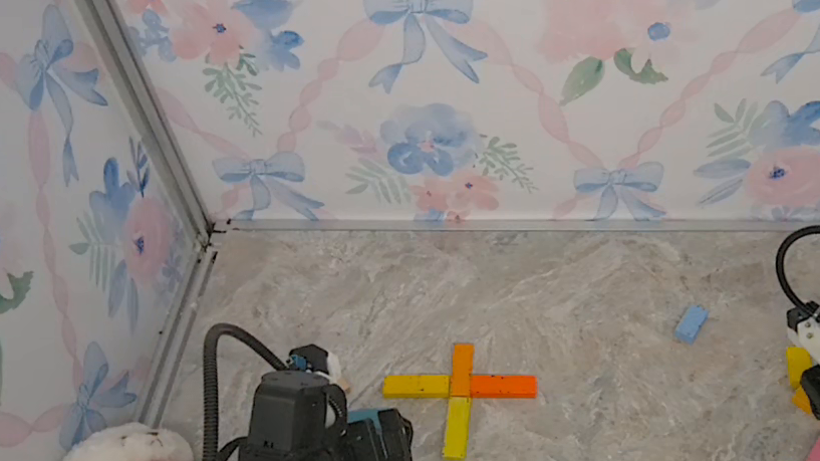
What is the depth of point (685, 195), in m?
1.223
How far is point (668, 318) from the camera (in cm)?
111.2
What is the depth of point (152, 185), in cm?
111.4
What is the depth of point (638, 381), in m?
1.041
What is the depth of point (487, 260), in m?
1.181
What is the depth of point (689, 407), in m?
1.019
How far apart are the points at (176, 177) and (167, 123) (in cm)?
9.2
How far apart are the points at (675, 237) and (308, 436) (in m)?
0.767
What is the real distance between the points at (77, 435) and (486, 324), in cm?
54.4
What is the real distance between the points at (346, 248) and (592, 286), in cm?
39.6
